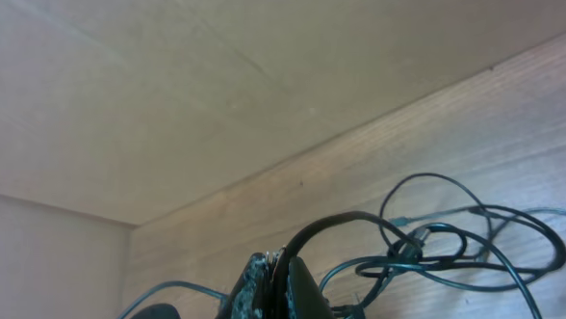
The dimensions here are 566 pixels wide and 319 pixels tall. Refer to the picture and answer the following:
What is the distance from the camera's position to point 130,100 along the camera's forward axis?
544 millimetres

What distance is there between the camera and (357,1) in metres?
0.405

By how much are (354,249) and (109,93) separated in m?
0.506

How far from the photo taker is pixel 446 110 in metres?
0.545

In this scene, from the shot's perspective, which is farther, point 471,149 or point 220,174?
point 220,174

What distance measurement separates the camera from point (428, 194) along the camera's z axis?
0.519 m

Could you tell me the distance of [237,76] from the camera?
0.509m

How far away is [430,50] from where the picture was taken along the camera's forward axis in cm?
48.3

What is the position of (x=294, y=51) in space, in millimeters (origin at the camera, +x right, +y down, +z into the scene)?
(17, -164, 473)

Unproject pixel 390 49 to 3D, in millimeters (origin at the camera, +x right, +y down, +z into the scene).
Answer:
(166, -170, 479)

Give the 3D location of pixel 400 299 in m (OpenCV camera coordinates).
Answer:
(0.188, 0.222, 0.494)

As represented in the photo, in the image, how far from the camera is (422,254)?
1.556 feet

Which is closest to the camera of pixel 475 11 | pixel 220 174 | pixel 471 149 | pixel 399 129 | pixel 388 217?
pixel 475 11

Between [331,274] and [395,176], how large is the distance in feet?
0.704

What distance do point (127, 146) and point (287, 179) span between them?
356 millimetres

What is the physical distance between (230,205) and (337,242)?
1.104 ft

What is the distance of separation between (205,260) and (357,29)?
2.182 feet

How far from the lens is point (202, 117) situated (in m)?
0.595

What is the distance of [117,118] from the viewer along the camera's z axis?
1.908 feet

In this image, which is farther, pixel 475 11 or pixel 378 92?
pixel 378 92

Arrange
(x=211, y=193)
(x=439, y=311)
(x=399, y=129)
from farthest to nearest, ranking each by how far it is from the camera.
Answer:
(x=211, y=193)
(x=399, y=129)
(x=439, y=311)

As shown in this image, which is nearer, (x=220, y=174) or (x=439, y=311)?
(x=439, y=311)

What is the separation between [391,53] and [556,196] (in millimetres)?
301
